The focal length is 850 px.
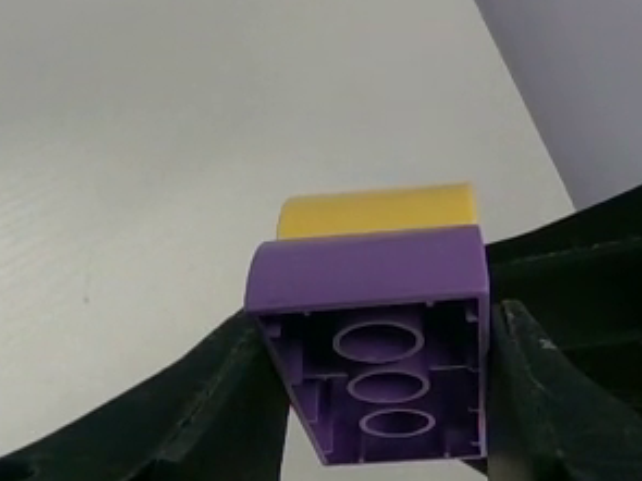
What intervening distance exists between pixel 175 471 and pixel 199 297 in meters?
0.315

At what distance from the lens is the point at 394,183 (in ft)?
1.664

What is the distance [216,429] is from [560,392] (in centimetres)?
4.0

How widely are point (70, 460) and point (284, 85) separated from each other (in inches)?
15.60

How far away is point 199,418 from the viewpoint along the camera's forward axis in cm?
9.4

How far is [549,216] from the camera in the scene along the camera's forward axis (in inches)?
24.39

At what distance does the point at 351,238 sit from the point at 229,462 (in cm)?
3.6

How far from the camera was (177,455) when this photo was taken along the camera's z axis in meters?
0.085

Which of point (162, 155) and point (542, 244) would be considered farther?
point (162, 155)

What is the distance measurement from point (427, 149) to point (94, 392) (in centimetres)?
27.0

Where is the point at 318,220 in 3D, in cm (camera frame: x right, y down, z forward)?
(0.0, -0.3, 13.6)

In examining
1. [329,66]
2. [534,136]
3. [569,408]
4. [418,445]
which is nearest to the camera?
[569,408]

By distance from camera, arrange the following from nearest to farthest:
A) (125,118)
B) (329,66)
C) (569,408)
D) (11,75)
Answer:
(569,408), (11,75), (125,118), (329,66)

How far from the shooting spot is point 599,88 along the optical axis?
0.640 metres

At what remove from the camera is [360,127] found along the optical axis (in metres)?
0.499

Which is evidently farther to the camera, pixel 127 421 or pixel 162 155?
pixel 162 155

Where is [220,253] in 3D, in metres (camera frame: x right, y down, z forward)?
(-0.046, 0.006, 0.410)

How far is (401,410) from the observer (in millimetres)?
147

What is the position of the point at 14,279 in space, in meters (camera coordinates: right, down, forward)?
(-0.117, 0.015, 0.341)

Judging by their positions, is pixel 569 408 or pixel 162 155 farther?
pixel 162 155

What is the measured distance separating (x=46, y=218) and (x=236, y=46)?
14.5 cm

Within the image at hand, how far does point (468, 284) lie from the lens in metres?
0.112

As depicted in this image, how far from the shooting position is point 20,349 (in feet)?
1.106
